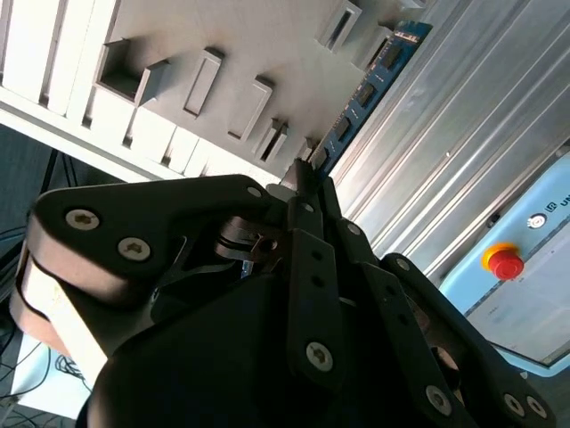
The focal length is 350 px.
What gripper opening do I need for the red button? Measure in m. Just the number.
0.028
